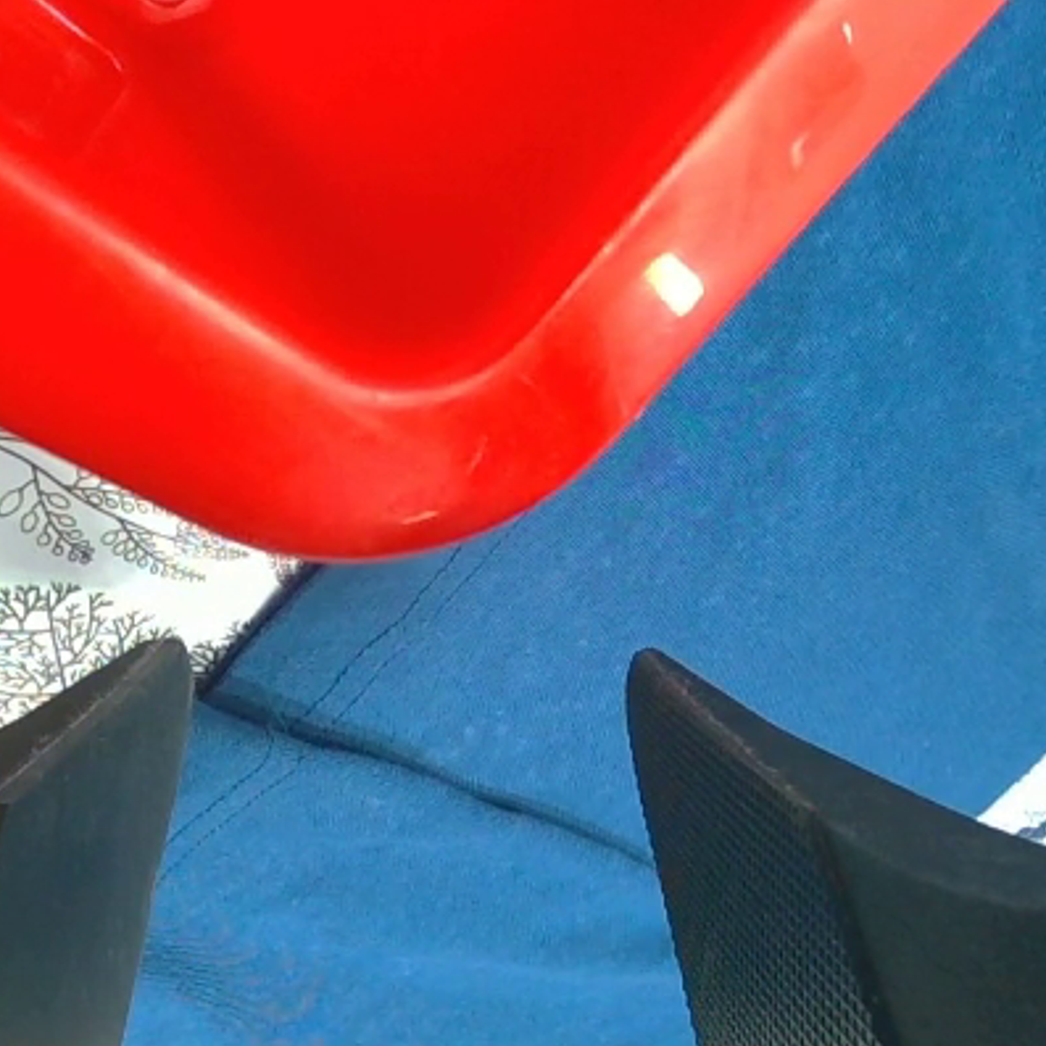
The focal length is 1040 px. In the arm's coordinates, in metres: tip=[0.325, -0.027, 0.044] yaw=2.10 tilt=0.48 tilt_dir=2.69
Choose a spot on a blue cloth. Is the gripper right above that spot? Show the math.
Blue cloth: at (952, 486)
Where the gripper would land: (333, 561)
Error right in the image ≈ 0.139 m
Error up in the image ≈ -0.018 m (measured in the arm's xy plane; from this camera angle, the point appears above the landing spot)
Image right, in the arm's axes = (cos(yaw), sin(yaw)) = (cos(2.10), sin(2.10)) = (-0.505, 0.863)
Image up, in the arm's axes = (-sin(yaw), cos(yaw)) = (-0.863, -0.505)
Move = error right * image right + error up * image up = 0.139 * (-0.505, 0.863) + (-0.018) * (-0.863, -0.505) = (-0.055, 0.129) m
Target = tip + move = (0.325, -0.027) + (-0.055, 0.129) = (0.270, 0.102) m
Distance to move = sqrt((-0.055)^2 + 0.129^2) = 0.140 m
Lined up (within 0.02 m)? 0.140 >= 0.02, so no
